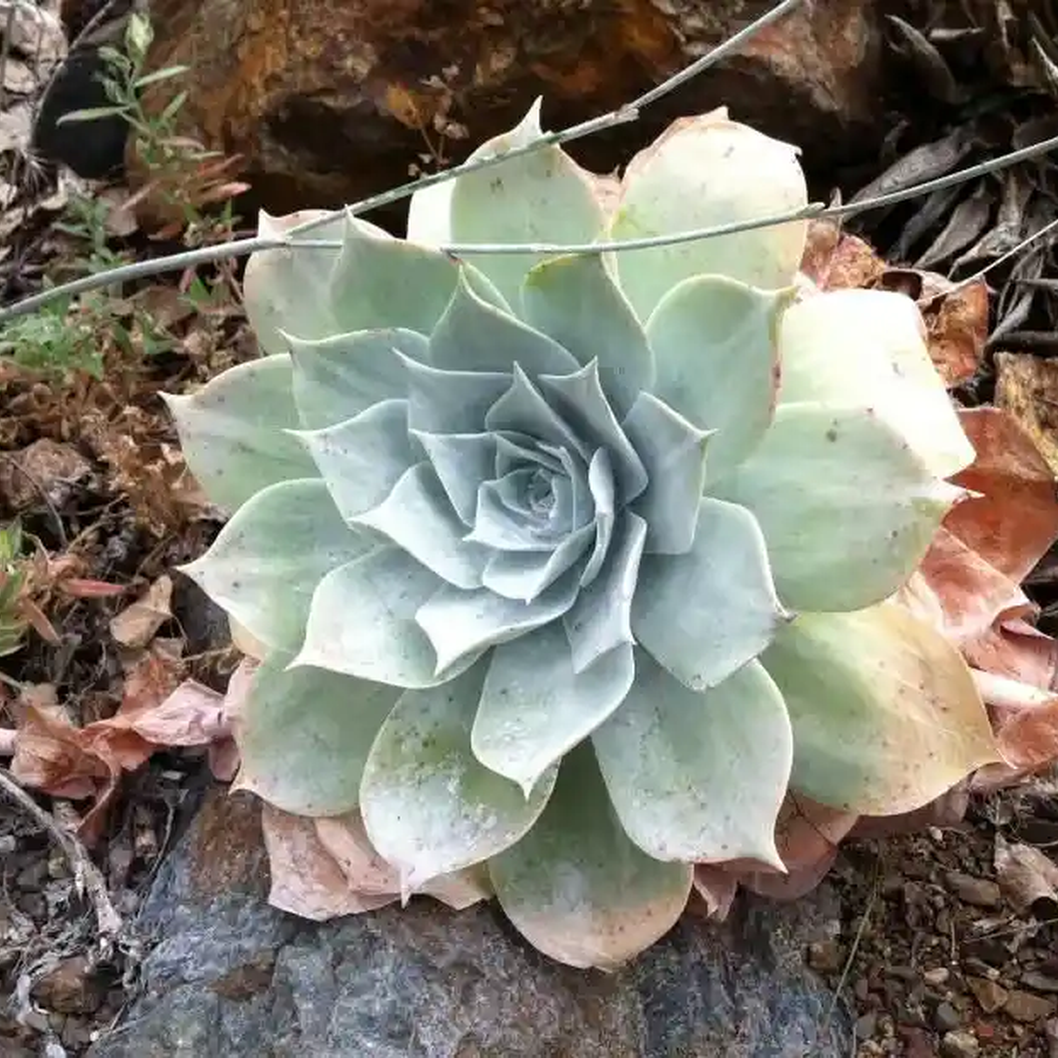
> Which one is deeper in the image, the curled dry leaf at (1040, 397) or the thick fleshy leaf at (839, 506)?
the curled dry leaf
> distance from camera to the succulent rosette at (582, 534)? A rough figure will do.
70 cm
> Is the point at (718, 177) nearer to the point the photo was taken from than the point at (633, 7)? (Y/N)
Y
